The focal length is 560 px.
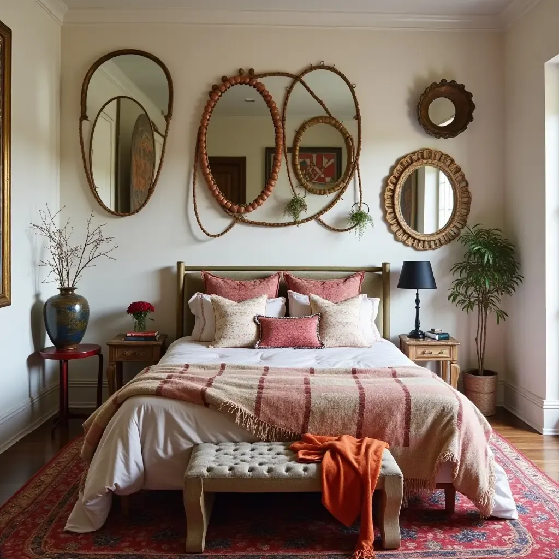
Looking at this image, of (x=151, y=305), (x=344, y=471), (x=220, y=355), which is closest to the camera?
(x=344, y=471)

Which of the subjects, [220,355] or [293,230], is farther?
[293,230]

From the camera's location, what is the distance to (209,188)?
4762mm

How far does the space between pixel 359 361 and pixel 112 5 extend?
349 centimetres

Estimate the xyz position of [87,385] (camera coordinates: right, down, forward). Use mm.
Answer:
(-1652, 909, 4844)

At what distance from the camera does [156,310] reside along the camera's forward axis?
486 cm

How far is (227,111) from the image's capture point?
478 centimetres

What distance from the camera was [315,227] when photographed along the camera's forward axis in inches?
191

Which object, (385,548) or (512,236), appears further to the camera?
(512,236)

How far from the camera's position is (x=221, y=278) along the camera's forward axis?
186 inches

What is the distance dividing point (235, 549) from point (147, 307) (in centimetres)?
245

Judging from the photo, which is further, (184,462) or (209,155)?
(209,155)

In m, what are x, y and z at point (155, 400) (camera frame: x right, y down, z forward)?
(-0.61, 0.60, 2.78)

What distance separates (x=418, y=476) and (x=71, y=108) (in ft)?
13.1

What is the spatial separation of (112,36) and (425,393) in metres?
3.90

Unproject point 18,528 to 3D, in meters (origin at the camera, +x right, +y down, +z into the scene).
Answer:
(-1.24, 1.18, 2.66)

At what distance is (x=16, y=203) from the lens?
400cm

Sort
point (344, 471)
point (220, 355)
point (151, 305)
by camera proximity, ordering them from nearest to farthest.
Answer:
point (344, 471) → point (220, 355) → point (151, 305)

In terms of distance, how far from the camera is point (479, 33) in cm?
482

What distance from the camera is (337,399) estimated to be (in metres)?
2.81

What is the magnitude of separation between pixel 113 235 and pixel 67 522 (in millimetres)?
2664

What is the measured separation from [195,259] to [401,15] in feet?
8.83

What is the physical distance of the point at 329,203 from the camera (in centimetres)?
486
